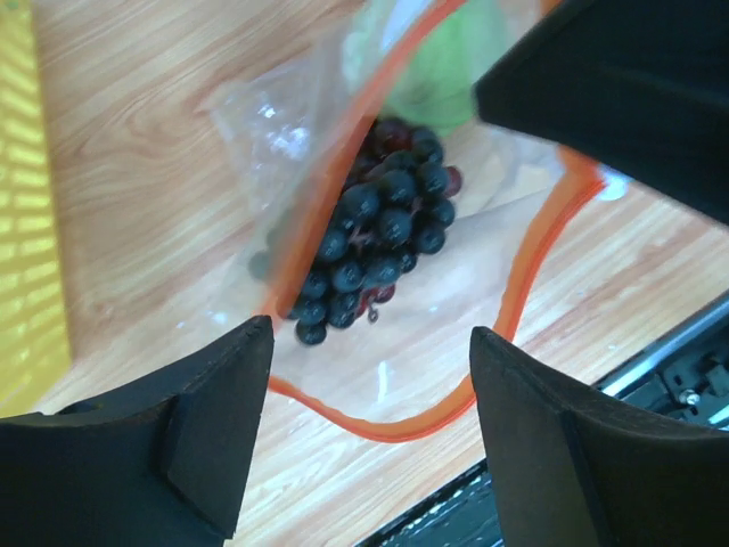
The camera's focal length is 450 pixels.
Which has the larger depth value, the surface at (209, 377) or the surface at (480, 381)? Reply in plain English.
Of the surface at (209, 377) and the surface at (480, 381), the more distant from the viewpoint is the surface at (480, 381).
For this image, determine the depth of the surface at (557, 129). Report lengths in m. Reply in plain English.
The camera is separated from the surface at (557, 129) by 0.112 meters.
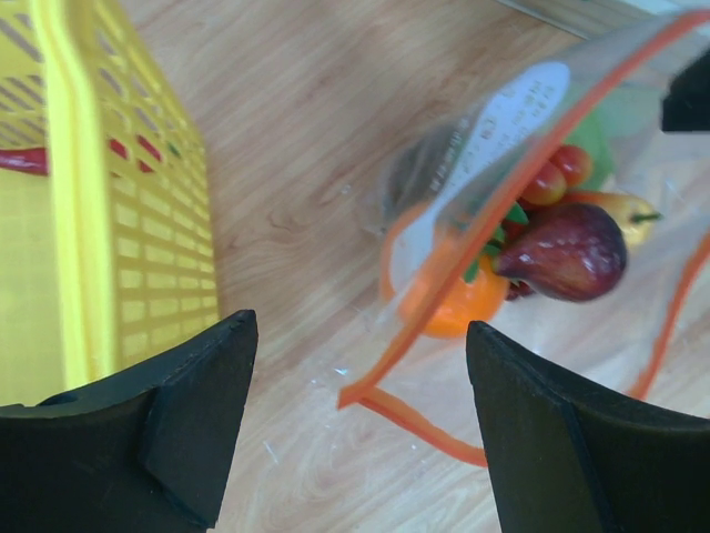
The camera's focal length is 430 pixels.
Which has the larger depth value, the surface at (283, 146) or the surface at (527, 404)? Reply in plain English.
Of the surface at (283, 146) and the surface at (527, 404), the more distant from the viewpoint is the surface at (283, 146).
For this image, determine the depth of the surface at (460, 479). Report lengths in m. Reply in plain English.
The camera is separated from the surface at (460, 479) by 0.367 meters.
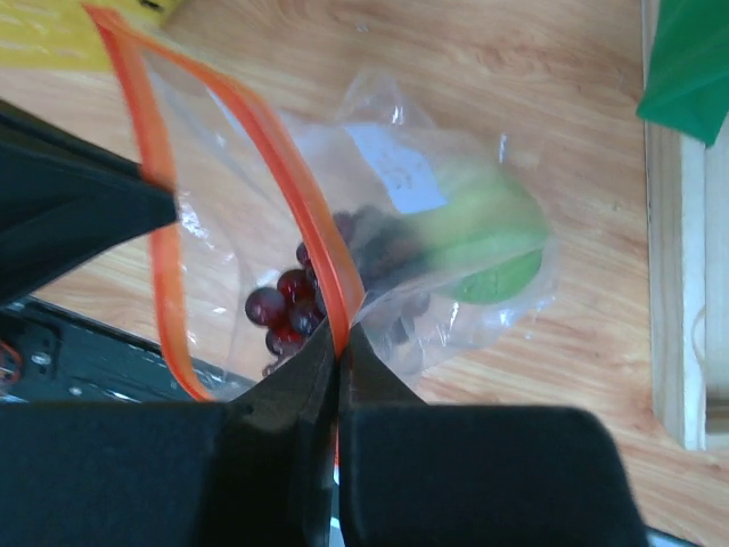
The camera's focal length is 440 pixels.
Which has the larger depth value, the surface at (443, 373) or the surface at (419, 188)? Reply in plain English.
Of the surface at (443, 373) and the surface at (419, 188), the more distant from the viewpoint is the surface at (443, 373).
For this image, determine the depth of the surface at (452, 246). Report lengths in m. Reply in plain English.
The camera is separated from the surface at (452, 246) by 0.347 meters.
